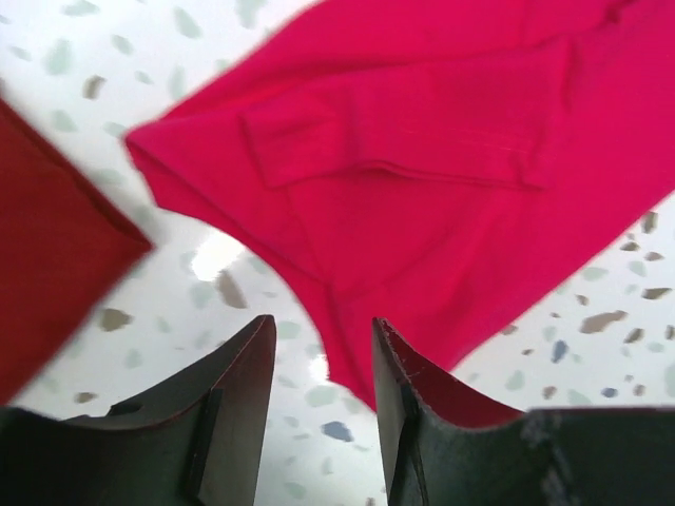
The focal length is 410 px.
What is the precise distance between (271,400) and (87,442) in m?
0.235

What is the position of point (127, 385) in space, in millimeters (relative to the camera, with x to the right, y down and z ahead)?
(-137, 81, 257)

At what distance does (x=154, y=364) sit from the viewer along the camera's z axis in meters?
0.256

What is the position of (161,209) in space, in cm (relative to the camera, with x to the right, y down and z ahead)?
(-10.6, -2.7, 23.8)

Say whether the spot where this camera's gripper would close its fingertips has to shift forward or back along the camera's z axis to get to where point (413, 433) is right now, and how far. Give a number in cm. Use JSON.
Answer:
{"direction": "back", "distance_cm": 8.5}

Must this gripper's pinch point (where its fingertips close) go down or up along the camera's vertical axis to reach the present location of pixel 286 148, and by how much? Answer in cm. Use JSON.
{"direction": "up", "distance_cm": 8.2}

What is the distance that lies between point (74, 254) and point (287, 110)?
138 mm

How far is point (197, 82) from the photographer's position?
0.228m

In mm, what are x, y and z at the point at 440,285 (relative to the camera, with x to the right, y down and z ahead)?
(57, 17, 246)

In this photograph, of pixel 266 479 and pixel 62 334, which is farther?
pixel 266 479

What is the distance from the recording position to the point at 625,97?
0.236 m

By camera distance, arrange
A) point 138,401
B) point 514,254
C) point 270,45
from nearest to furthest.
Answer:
point 138,401
point 270,45
point 514,254

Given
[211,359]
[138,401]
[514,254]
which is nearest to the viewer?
[138,401]

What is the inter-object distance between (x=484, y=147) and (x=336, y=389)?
0.571 feet

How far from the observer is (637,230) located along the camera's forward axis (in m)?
0.257

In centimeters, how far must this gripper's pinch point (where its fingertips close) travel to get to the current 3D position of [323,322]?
10.6

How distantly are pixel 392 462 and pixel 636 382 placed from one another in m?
0.272

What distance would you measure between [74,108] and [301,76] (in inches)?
5.05

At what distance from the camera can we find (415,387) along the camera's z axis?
84 mm

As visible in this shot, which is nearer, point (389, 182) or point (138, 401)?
point (138, 401)

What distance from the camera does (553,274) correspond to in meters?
0.249

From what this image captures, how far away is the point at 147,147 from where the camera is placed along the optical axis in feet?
0.676

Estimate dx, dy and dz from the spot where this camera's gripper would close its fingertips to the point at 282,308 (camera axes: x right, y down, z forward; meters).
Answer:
(-0.030, 0.008, 0.106)

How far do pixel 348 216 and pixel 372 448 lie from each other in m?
0.157

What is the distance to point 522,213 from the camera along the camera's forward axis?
0.793 feet

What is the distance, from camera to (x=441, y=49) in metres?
0.228
